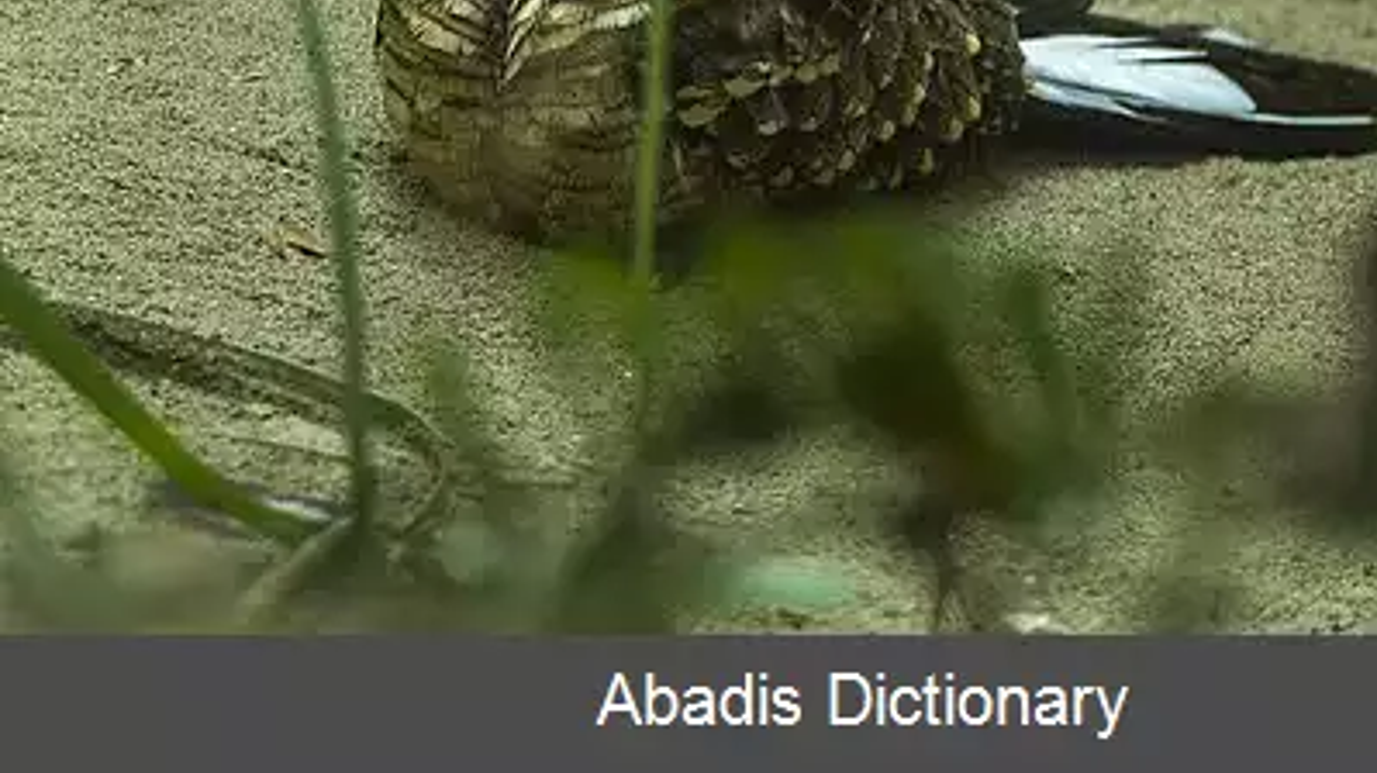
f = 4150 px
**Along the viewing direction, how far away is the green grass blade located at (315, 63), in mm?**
~703 millimeters

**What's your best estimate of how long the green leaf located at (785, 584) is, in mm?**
~19 millimeters

